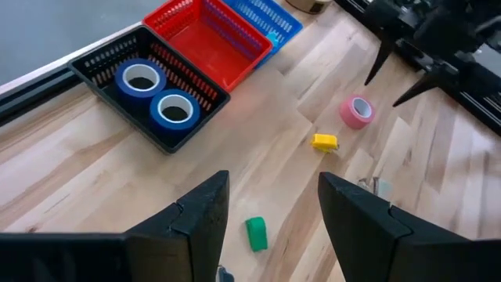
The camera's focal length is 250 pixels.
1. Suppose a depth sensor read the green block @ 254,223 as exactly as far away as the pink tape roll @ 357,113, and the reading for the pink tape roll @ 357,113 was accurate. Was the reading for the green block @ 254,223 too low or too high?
too high
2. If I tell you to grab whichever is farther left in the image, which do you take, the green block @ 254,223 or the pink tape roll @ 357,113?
the green block
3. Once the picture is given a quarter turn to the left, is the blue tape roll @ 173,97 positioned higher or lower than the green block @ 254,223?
lower
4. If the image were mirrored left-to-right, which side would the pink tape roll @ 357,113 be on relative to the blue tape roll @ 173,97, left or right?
left
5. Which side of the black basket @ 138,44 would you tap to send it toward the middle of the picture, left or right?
left
